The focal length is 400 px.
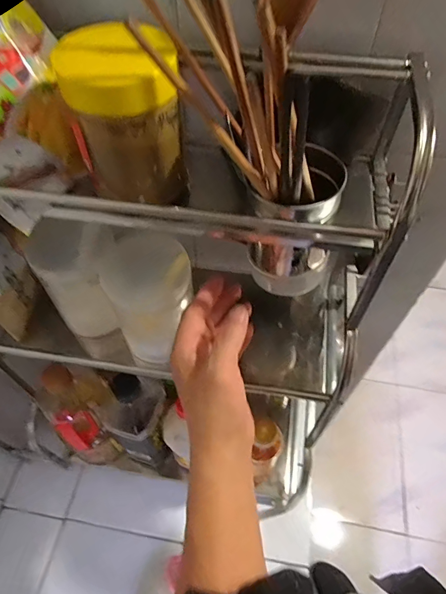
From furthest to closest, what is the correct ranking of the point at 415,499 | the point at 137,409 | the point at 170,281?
the point at 415,499, the point at 137,409, the point at 170,281

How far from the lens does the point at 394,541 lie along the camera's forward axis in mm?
1237

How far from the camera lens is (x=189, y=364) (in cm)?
32.4

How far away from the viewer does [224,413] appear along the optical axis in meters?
0.303

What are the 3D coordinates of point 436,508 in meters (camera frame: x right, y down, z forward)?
(0.689, 0.682, 1.293)

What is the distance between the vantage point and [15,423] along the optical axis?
63.4 cm

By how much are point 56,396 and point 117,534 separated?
29.3cm

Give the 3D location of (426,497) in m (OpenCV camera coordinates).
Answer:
(0.664, 0.656, 1.311)

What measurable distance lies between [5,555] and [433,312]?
165.7 cm

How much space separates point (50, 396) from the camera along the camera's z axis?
1.713 feet

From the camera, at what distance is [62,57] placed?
24.9 centimetres

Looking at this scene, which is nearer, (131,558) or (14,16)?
(14,16)

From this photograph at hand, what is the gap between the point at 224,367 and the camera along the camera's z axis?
0.308m

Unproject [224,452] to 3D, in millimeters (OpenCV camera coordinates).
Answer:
(1, 116, 298)

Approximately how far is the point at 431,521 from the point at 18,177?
1.491 meters

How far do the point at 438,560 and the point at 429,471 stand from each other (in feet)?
0.857

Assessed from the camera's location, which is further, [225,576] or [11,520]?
[11,520]

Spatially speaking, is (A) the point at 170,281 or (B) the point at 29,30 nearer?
(B) the point at 29,30

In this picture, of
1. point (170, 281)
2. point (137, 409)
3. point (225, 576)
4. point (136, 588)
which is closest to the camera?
point (225, 576)

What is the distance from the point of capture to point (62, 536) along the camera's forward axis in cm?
63.5

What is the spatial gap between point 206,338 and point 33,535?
0.546m

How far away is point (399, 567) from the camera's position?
119.4 cm

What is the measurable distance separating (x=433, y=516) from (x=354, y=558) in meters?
0.291
